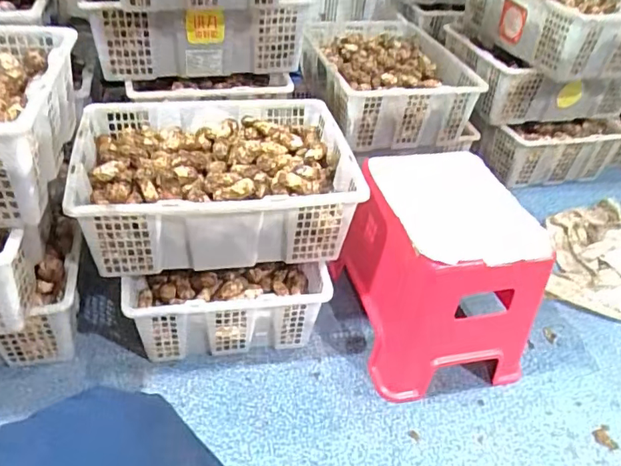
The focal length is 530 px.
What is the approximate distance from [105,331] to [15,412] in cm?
19.6

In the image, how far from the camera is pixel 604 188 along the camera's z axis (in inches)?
58.40

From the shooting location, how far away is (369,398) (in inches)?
37.18

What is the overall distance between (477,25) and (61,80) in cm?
126.7

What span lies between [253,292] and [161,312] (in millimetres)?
160

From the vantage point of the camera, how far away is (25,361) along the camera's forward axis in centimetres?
89.4

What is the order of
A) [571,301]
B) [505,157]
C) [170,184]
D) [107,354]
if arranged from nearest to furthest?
[170,184]
[107,354]
[571,301]
[505,157]

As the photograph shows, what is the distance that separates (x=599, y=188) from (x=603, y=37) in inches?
17.57

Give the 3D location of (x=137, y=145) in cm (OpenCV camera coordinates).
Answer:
(-31.3, -15.7, 95.1)

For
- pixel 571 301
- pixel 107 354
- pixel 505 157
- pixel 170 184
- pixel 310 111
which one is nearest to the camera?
pixel 170 184

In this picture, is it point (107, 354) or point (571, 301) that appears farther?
point (571, 301)

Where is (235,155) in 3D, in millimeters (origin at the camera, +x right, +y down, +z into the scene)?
(-136, -139, 957)

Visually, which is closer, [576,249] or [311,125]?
[311,125]

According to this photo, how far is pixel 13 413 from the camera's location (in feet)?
2.982

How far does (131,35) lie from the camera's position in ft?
3.153

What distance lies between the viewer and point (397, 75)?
4.356 ft

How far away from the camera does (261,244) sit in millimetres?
891

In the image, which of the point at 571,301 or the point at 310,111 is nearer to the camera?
the point at 310,111

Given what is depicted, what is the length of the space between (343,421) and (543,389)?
37.8 centimetres

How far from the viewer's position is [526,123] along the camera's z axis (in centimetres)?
148.2

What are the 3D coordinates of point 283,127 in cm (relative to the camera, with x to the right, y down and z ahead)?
(-5.5, -20.9, 106.0)

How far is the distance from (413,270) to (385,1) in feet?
5.170

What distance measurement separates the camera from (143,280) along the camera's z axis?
956 millimetres
